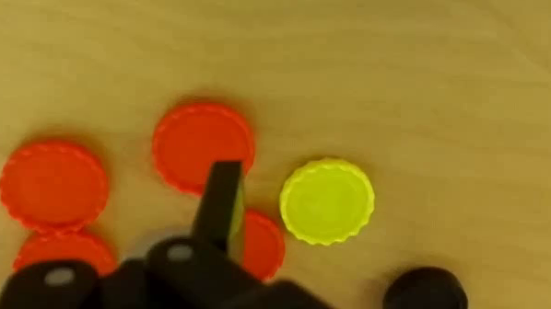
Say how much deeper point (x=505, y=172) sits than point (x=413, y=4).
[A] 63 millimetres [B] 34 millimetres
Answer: [B]
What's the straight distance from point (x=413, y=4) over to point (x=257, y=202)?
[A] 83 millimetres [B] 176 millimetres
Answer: [A]
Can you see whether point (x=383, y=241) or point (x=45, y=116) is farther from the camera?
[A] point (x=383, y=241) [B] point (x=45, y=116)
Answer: [A]
